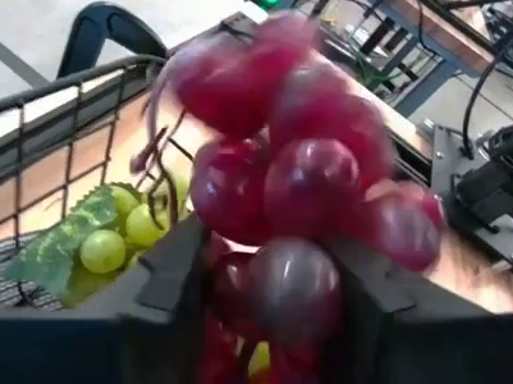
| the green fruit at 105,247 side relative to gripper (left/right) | left |
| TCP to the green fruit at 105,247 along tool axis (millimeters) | 37 |
